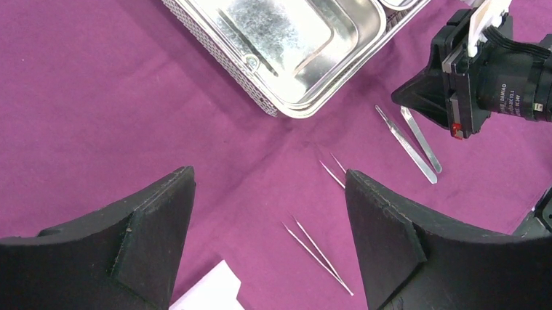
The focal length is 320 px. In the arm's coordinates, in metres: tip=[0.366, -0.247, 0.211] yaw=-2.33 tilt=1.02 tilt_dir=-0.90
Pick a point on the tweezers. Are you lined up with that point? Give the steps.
Tweezers: pixel (395, 130)
Spot straight below the gripper: (231, 178)
Gap right in the image ≈ 0.198 m
Gap up in the image ≈ 0.057 m
Image right, in the arm's axes = (cos(yaw), sin(yaw)) = (cos(-2.33), sin(-2.33)) = (-0.688, -0.725)
Image up, in the arm's axes = (-sin(yaw), cos(yaw)) = (0.725, -0.688)
Move = gap right * image right + gap up * image up = 0.198 * (-0.688, -0.725) + 0.057 * (0.725, -0.688) = (-0.095, -0.183) m
Target = tip + move = (0.366, -0.247) + (-0.095, -0.183) = (0.271, -0.430) m
Length of the move = sqrt((-0.095)^2 + (-0.183)^2) = 0.206 m
Lined up (within 0.02 m)? 0.206 >= 0.02, so no
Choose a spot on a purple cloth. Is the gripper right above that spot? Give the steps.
Purple cloth: pixel (105, 104)
Spot straight below the gripper: (231, 178)
Gap right in the image ≈ -0.125 m
Gap up in the image ≈ 0.071 m
Image right, in the arm's axes = (cos(yaw), sin(yaw)) = (cos(-2.33), sin(-2.33)) = (-0.688, -0.725)
Image up, in the arm's axes = (-sin(yaw), cos(yaw)) = (0.725, -0.688)
Move = gap right * image right + gap up * image up = -0.125 * (-0.688, -0.725) + 0.071 * (0.725, -0.688) = (0.137, 0.042) m
Target = tip + move = (0.366, -0.247) + (0.137, 0.042) = (0.503, -0.205) m
Length of the move = sqrt(0.137^2 + 0.042^2) = 0.143 m
Lined up (within 0.02 m)? 0.143 >= 0.02, so no
